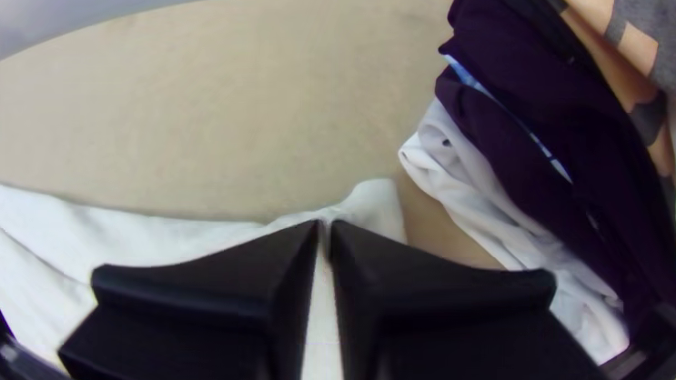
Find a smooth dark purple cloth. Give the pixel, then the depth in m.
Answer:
(545,136), 0.122 m

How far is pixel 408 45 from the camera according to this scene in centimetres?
22.8

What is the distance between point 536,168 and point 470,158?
0.04 metres

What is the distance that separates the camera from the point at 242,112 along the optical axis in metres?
0.21

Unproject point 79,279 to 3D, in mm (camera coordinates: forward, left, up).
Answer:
(161, 182, -73)

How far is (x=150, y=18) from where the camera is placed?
0.24 metres

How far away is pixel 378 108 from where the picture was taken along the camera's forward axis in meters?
0.21

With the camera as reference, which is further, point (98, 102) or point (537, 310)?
point (98, 102)

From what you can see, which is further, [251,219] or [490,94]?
[251,219]

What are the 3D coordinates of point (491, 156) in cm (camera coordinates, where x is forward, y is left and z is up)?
(14.0, -7.5, 1.4)

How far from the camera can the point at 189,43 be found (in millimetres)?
231

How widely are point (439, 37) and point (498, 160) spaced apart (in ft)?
0.48

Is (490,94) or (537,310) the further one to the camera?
(490,94)

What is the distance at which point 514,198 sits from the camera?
5.85 inches

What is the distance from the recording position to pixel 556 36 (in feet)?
0.27

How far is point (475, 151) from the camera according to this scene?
152 millimetres

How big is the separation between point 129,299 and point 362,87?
0.21m

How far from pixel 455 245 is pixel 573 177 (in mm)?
86
